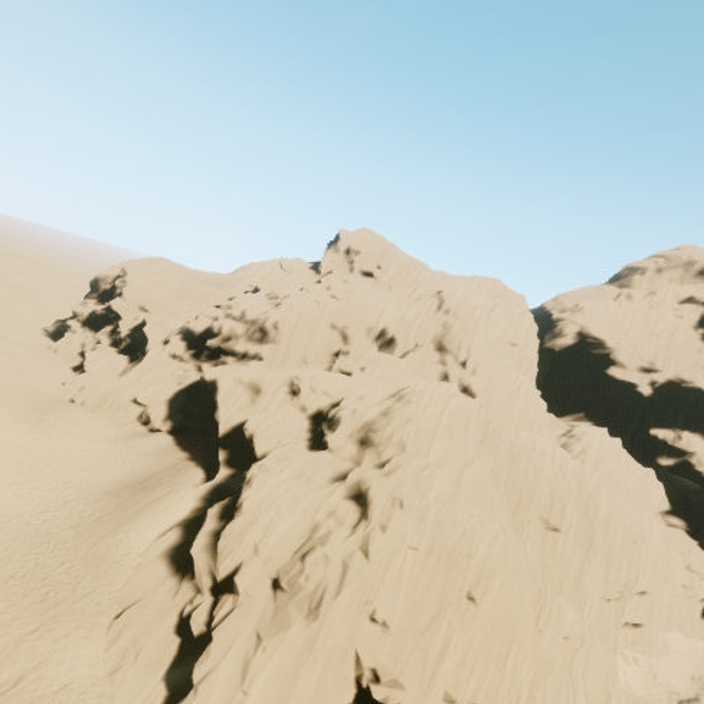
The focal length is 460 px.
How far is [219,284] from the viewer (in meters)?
66.7

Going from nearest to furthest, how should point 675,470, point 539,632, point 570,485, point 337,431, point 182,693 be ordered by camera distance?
point 182,693, point 539,632, point 337,431, point 570,485, point 675,470

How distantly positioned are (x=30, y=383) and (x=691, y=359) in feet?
238

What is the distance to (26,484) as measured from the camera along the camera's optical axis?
26303mm

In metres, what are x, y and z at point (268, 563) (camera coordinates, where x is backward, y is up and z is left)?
(-19.20, -9.28, 3.66)

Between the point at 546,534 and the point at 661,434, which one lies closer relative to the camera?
the point at 546,534

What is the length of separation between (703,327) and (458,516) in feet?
180

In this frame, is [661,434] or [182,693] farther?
[661,434]

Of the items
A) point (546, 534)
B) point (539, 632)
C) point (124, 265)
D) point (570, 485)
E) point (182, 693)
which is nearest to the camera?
point (182, 693)

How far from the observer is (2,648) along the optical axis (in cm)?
1590

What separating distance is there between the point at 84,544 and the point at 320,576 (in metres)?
13.3

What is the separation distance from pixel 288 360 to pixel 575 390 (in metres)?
39.0

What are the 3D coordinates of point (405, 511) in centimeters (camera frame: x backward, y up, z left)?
(-1987, -711, -234)

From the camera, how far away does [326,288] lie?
47527 millimetres

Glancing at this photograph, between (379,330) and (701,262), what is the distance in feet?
160

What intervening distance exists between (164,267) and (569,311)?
2202 inches

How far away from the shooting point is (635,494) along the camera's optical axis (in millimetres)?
46416

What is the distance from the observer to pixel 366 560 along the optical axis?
17915mm

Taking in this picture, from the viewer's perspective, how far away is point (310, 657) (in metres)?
15.8

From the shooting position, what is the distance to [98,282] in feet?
217

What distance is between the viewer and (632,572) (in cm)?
3519

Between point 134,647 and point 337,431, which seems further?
point 337,431

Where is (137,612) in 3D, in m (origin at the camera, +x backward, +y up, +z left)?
(-18.76, -11.38, 9.36)
